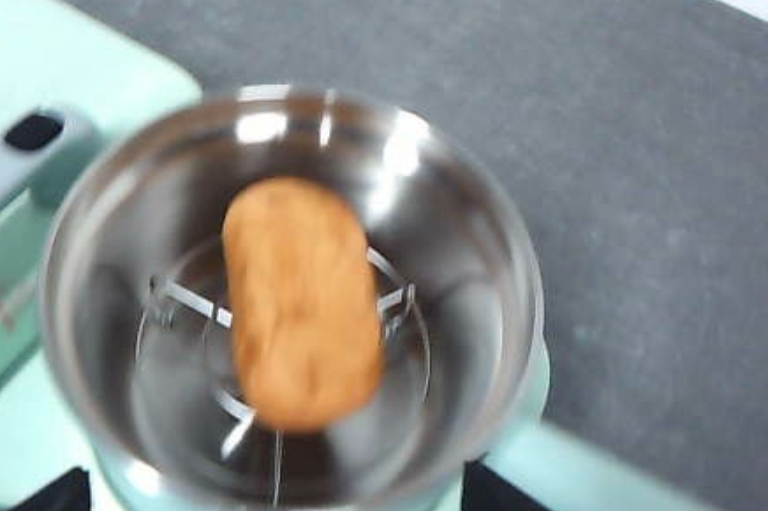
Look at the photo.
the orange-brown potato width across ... 1.8 inches.
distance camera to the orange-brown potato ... 9.6 inches.
